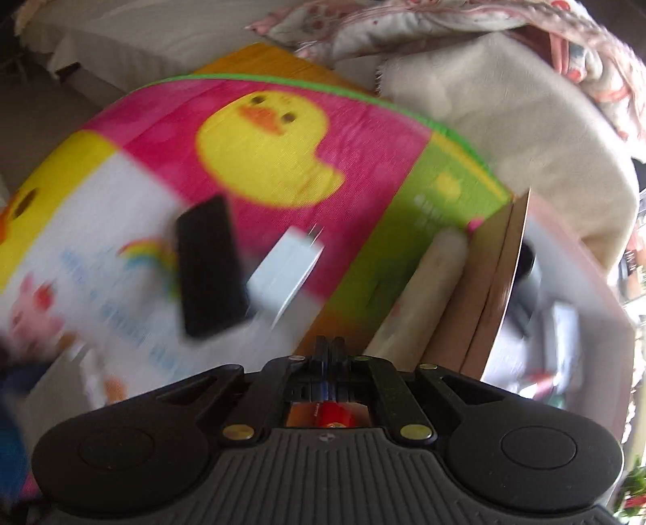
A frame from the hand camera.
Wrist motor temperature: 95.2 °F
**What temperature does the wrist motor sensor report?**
The wrist motor sensor reports 95.2 °F.

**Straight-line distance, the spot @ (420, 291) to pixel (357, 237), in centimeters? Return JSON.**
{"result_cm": 5.8}

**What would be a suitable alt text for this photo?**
A black gripper reaches over a colorful cartoon-print cloth holding a black phone-like object and a white plug-in charger, with an open box to the right.

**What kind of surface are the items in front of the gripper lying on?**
They are lying on a brightly colored cloth printed with cartoon pictures.

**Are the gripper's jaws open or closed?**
The gripper's jaws look closed, meeting in the middle.

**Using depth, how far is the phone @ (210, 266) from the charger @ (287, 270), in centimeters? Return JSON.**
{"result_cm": 4.4}

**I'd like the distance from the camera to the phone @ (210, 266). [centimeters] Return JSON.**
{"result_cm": 15.8}

